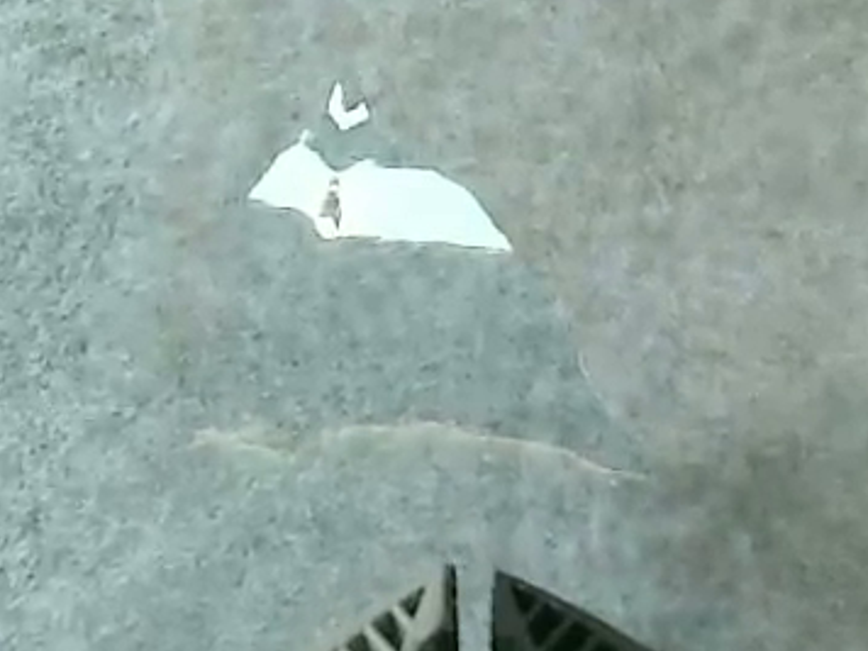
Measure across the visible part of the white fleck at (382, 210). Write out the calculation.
Real span ≈ 1.4 cm
Opposite edges: (375, 241), (394, 167)
Span in pixels = √((394 - 375)² + (241 - 167)²) = 76 px
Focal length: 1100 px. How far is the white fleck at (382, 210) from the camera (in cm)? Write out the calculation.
Depth = focal length · real span / span in pixels = 1100 · 1.4 / 76 = 20.3 cm
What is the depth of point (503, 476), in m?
0.18
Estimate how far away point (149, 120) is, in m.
0.22
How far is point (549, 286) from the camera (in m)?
0.19
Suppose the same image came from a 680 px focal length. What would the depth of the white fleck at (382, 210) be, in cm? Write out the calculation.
Depth = focal length · real span / span in pixels = 680 · 1.4 / 76 = 12.5 cm
